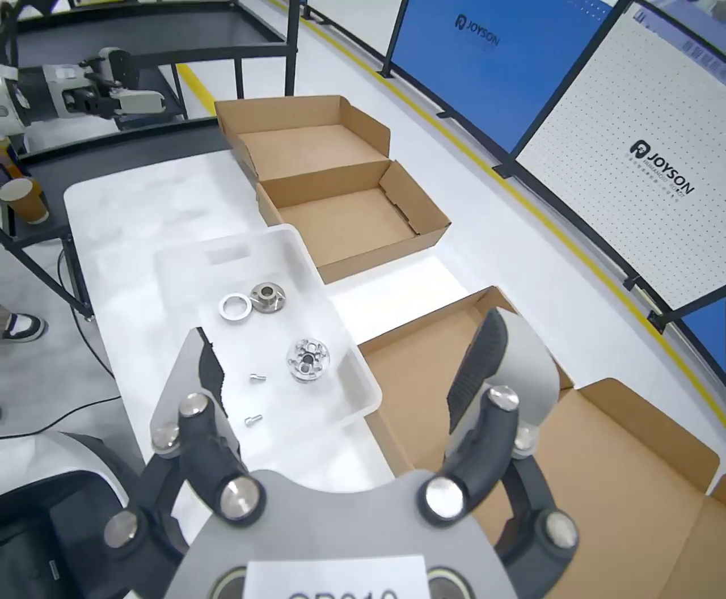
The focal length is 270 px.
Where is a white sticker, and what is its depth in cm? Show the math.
Pixel: (340, 576)
Endpoints: (245, 576), (426, 576)
Span in the image = 426 − 245 = 181 px
True span ≈ 3.2 cm
Depth = focal length × true span / span in the image = 270 × 3.2 / 181 = 4.8 cm
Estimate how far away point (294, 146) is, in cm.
58.6
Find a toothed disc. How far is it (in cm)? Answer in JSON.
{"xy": [307, 358], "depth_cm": 38.8}
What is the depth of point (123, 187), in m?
0.49
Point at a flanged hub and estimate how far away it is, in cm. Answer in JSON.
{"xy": [266, 296], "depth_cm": 42.8}
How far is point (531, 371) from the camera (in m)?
0.08
